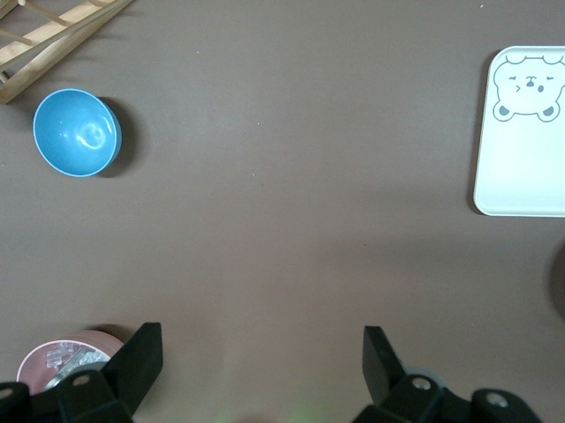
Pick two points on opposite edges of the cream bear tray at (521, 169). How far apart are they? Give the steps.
Physical size ~ 27.0 cm
Opposite edges: (519, 47), (519, 215)
Size in the image = 215 - 47 = 168 px
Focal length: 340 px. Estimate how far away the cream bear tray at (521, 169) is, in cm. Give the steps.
Distance from the camera = focal length * physical size / size in the image = 340 * 27.0 / 168 = 54.6 cm
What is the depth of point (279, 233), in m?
0.606
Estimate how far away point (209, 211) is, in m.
0.603
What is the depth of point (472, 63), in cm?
54.1
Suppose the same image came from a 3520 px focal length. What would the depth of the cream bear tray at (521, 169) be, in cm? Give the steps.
Distance from the camera = focal length * physical size / size in the image = 3520 * 27.0 / 168 = 565.7 cm
